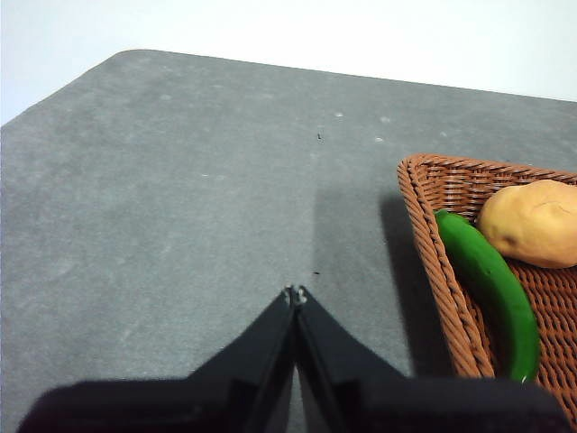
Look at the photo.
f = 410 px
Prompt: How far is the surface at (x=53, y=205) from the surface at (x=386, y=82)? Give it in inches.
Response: 22.4 inches

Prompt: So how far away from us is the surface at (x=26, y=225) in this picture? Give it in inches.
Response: 12.5 inches

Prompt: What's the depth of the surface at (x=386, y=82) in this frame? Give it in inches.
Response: 28.3 inches

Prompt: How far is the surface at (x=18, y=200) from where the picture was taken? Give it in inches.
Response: 13.3 inches

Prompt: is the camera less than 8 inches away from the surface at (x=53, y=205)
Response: no

